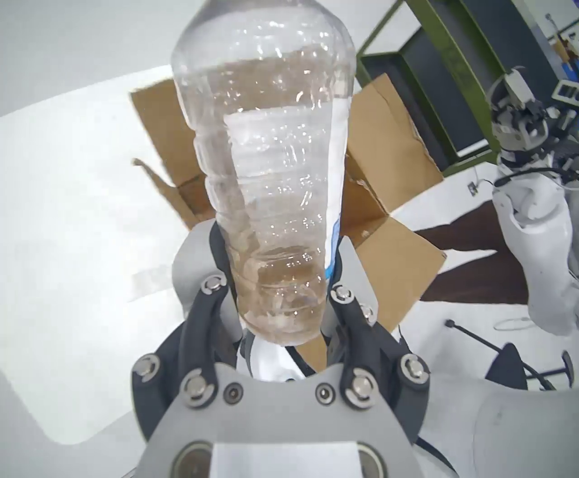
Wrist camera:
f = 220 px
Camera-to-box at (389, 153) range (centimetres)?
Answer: 40.4 cm
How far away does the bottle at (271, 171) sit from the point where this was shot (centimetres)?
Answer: 8.3 cm
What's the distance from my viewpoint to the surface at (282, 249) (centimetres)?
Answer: 9.8 cm
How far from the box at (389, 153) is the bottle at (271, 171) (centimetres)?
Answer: 40.7 cm
